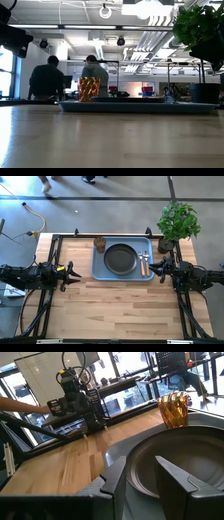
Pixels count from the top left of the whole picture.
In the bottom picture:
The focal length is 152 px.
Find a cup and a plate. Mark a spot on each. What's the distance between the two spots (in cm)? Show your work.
Cup: pixel (173, 409), depth ~ 45.4 cm
Plate: pixel (190, 461), depth ~ 33.4 cm
Offset in the image plane ~ 13.8 cm
Depth offset = 45.4 - 33.4 = 12.0 cm
Straight-line distance = sqrt(offset in the image plane**2 + depth offset**2) = sqrt(13.8**2 + 12.0**2) = 18.3 cm
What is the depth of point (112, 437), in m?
0.621
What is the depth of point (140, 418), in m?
0.729
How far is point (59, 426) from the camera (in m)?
1.049
